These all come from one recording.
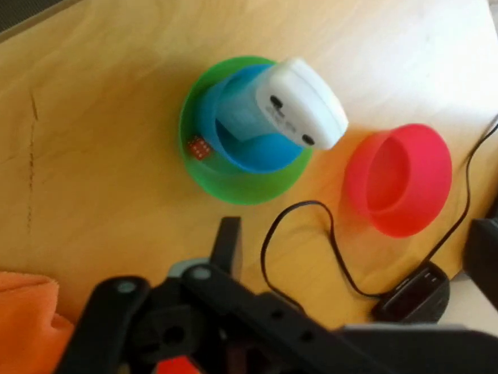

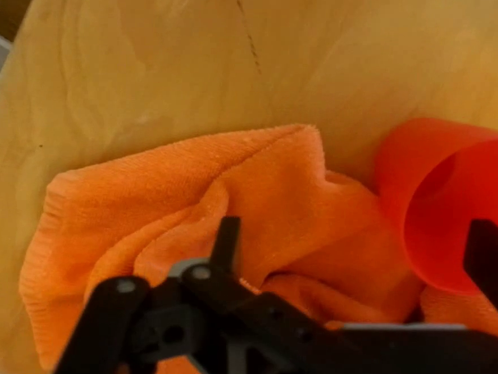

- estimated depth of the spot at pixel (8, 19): 99.8 cm
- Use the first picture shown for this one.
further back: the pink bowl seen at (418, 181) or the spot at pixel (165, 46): the pink bowl seen at (418, 181)
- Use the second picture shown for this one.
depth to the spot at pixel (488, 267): 13.8 cm
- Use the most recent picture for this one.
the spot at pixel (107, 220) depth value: 26.1 cm
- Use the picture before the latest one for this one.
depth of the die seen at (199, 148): 35.2 cm
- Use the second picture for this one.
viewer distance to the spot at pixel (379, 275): 25.7 cm
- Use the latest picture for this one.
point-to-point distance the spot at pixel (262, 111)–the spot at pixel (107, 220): 11.6 cm
